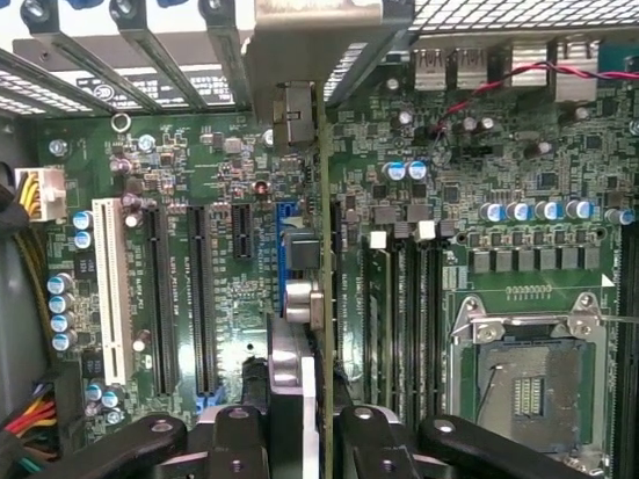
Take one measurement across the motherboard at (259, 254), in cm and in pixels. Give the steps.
Actual size ≈ 27.5 cm
Opposite edges: (49, 239), (619, 281)
Size in pixels = √((619 − 49)² + (281 − 239)²) = 572 px
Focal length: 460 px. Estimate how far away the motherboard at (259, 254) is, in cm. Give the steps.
Distance = focal length × actual size / size in pixels = 460 × 27.5 / 572 = 22.1 cm
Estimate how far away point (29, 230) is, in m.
0.20
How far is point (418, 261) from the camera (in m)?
0.21
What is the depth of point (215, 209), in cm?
21.6
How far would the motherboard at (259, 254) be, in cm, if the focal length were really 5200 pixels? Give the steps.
Distance = focal length × actual size / size in pixels = 5200 × 27.5 / 572 = 250.0 cm
